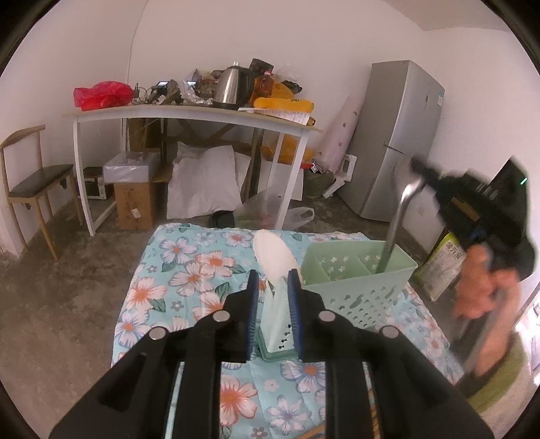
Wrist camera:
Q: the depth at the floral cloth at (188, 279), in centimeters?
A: 29 cm
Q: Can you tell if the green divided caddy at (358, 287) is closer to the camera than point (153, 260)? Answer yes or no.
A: yes
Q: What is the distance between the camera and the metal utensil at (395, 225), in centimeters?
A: 20 cm
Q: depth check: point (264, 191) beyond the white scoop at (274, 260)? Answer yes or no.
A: yes
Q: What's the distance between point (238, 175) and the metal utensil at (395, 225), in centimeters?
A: 127 cm
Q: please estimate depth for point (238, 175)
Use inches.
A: 54 in
